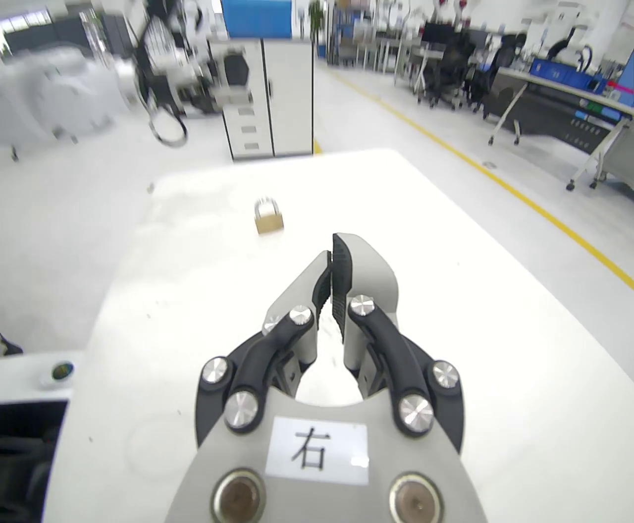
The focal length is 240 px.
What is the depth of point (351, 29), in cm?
487.3
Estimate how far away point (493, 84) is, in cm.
321.2
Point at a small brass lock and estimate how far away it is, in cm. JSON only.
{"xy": [268, 217], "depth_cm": 38.9}
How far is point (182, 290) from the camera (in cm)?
32.3
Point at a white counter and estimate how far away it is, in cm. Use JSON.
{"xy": [446, 322], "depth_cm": 28.2}
